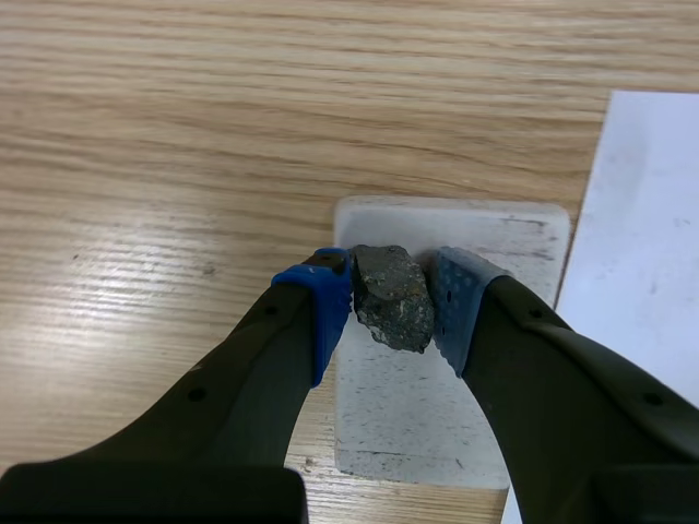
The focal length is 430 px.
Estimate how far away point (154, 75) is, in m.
0.116
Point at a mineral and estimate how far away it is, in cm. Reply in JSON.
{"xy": [391, 292], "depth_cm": 12.0}
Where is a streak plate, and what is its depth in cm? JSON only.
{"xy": [437, 420], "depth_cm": 13.7}
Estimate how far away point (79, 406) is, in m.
0.172
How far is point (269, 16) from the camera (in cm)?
10.7
